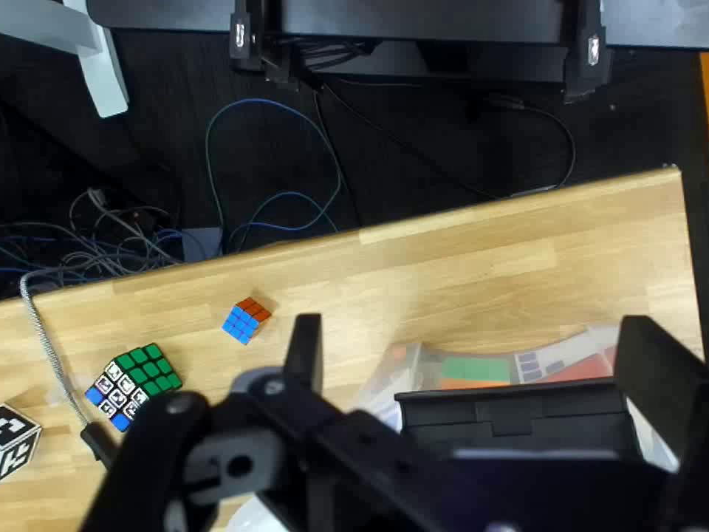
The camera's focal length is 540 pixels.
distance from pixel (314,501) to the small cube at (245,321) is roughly 42.8 centimeters
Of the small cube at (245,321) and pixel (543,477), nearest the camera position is pixel (543,477).
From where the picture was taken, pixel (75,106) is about 133.6 centimeters away.
